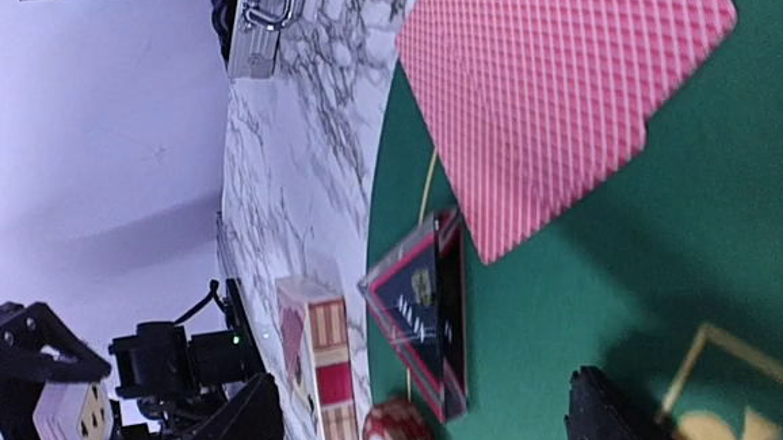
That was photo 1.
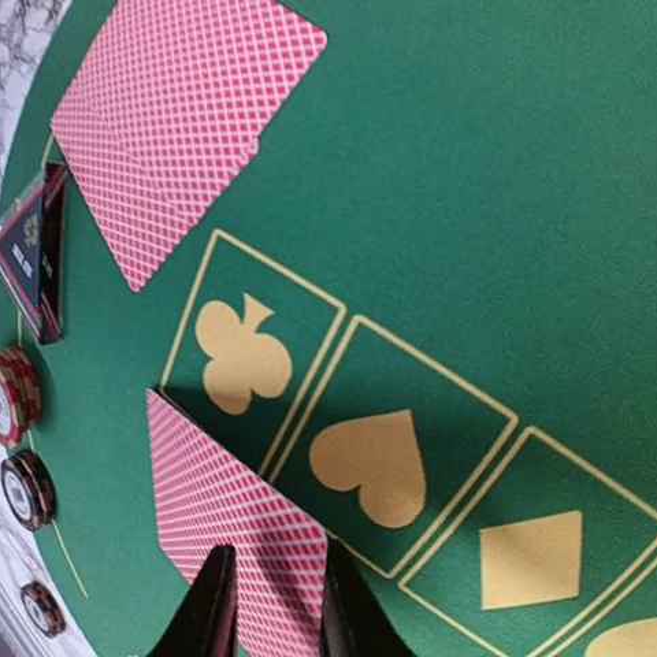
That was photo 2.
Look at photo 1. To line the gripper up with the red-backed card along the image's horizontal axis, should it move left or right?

Right

